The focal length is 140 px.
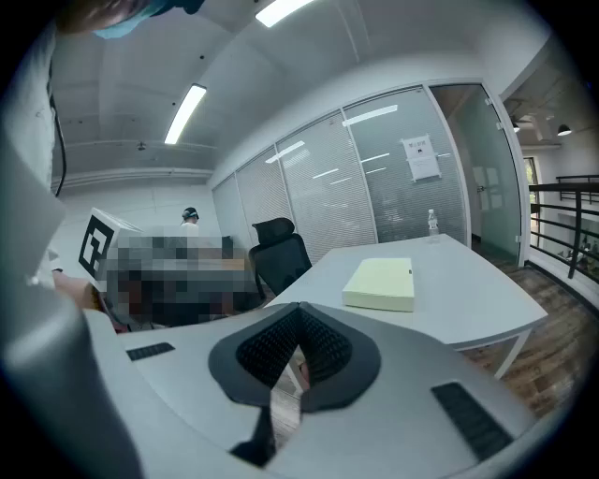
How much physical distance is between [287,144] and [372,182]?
1.344 meters

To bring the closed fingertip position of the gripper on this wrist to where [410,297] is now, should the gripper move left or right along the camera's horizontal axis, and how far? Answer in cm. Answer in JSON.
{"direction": "right", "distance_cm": 33.6}

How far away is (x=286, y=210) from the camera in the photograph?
7.023 ft

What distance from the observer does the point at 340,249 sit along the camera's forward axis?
129.4cm

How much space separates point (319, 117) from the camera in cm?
154.8

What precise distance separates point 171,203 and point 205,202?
82.4 cm

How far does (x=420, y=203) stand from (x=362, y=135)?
102.7 cm

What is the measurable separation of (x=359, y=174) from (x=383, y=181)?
11.14 inches

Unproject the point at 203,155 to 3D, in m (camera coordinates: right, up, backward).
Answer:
(-2.579, 2.178, -3.046)

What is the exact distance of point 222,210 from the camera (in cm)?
307.1

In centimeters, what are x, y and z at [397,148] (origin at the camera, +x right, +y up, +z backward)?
(107.3, 98.8, -123.9)

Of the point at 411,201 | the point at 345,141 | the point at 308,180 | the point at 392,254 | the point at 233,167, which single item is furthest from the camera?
the point at 233,167

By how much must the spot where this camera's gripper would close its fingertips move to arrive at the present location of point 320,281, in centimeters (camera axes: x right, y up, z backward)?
(11.6, -18.5, -63.9)

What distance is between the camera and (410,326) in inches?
11.60

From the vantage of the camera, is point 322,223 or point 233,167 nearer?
point 322,223

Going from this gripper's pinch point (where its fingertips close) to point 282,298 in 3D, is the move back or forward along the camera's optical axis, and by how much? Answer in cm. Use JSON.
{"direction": "forward", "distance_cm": 53.7}

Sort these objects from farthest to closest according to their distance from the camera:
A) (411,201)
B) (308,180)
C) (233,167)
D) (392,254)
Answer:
(233,167)
(308,180)
(411,201)
(392,254)

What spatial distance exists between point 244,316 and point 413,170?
6.107 ft

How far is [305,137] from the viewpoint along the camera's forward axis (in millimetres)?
1743

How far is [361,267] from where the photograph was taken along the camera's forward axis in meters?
0.640

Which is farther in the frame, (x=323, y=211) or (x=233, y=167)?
(x=233, y=167)

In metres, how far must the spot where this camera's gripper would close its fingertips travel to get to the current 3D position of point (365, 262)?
0.669

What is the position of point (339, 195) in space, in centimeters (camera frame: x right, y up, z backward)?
(48.5, 51.6, -169.9)

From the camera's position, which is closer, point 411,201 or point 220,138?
point 411,201

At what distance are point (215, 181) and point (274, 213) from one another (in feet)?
6.675

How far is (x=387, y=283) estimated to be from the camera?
445 mm

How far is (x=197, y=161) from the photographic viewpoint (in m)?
2.945
